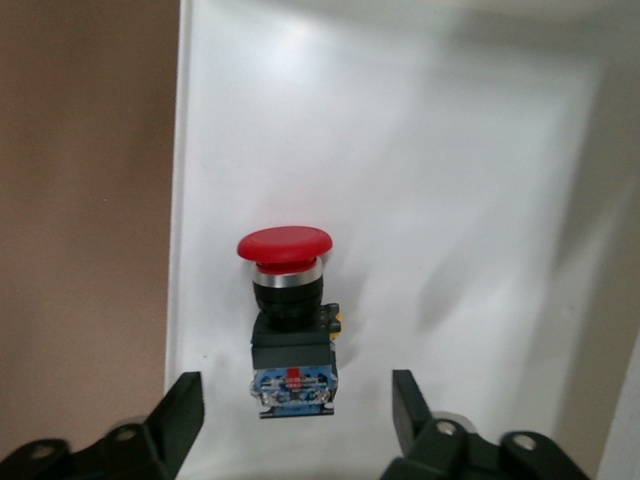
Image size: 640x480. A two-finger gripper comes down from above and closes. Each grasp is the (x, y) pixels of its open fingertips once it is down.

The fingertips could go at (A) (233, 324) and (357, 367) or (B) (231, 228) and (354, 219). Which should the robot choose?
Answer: A

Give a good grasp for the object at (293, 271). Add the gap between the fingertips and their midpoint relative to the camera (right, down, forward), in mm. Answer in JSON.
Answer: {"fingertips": [[239, 314], [357, 309]], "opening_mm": 66, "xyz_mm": [-13, 39, 216]}

